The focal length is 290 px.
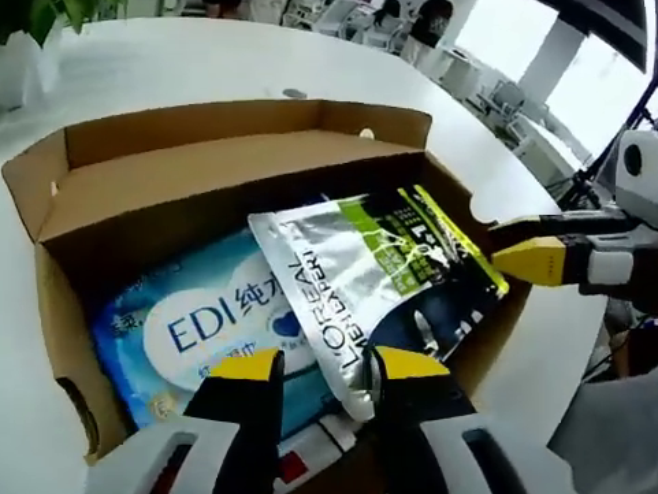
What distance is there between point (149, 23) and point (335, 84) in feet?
1.898

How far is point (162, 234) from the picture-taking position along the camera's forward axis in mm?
133

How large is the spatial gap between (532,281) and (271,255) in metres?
0.154

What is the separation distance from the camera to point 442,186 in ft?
0.793

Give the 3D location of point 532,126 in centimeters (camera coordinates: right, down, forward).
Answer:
(161.2, -91.0, 171.5)

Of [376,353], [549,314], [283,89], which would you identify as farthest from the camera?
[283,89]

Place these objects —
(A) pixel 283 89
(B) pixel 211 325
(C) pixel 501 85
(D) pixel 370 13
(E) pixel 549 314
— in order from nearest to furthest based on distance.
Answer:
(B) pixel 211 325 → (E) pixel 549 314 → (A) pixel 283 89 → (D) pixel 370 13 → (C) pixel 501 85

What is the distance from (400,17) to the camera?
2470 mm

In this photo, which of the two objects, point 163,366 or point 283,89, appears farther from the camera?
point 283,89

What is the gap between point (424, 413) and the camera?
0.067 m

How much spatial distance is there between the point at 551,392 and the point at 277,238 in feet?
1.186

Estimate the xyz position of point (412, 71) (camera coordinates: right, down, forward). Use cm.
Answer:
(31.6, -65.1, 91.1)

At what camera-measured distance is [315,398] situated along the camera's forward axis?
13.7cm

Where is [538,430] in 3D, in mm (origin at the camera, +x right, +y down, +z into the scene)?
(224, 206, 203)

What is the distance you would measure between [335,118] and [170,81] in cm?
27.1

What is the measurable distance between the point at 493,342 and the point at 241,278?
15.7cm

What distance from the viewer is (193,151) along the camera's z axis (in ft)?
0.706

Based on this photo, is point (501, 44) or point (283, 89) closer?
point (283, 89)

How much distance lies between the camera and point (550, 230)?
0.175 metres

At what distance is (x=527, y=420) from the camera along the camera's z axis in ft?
0.684

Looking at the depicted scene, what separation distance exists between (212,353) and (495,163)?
699mm

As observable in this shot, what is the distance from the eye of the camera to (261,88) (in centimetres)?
40.5
